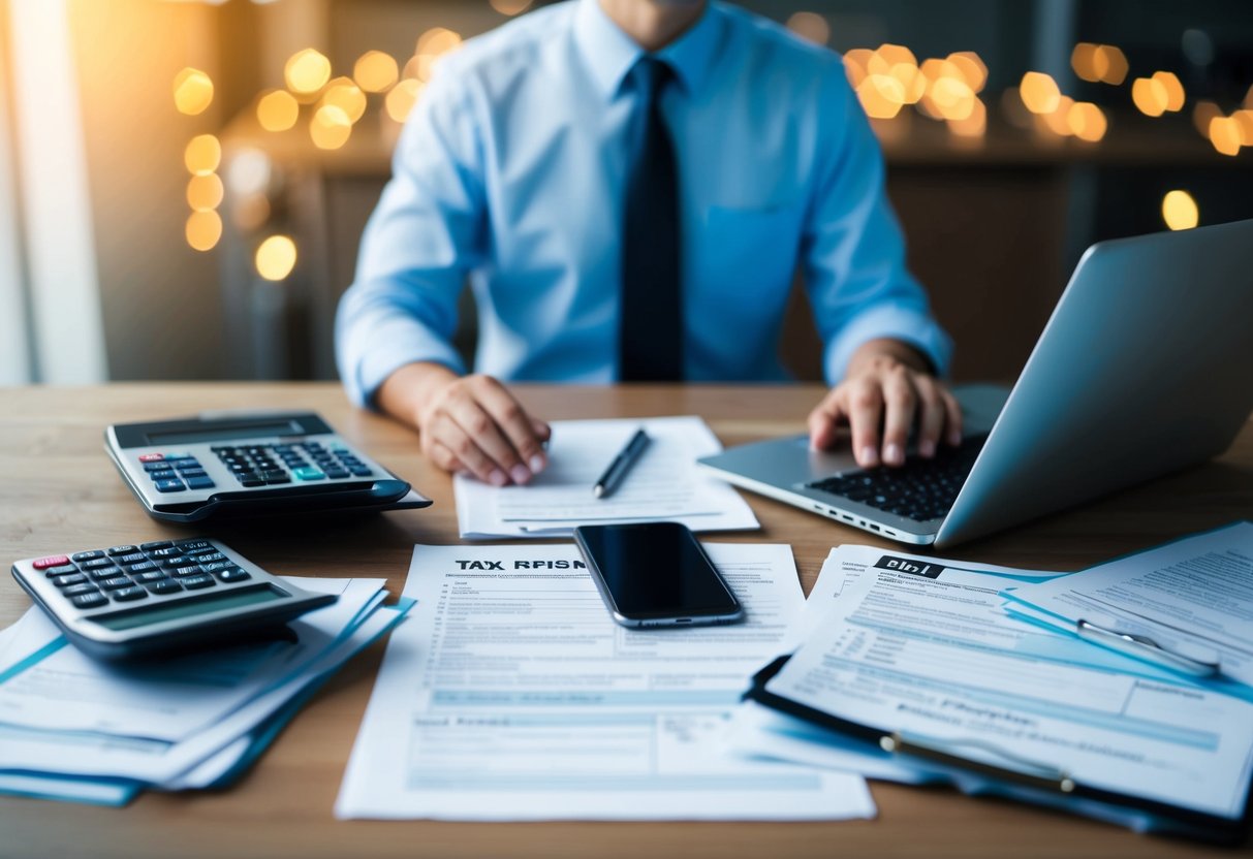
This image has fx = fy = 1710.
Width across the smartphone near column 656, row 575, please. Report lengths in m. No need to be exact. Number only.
0.06
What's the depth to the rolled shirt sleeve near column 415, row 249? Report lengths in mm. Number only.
1504
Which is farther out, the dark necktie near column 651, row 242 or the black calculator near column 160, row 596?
dark necktie
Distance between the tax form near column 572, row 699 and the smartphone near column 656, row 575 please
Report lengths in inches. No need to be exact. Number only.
5
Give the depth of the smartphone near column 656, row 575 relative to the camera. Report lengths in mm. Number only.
951
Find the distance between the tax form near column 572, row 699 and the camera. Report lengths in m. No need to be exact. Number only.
0.83
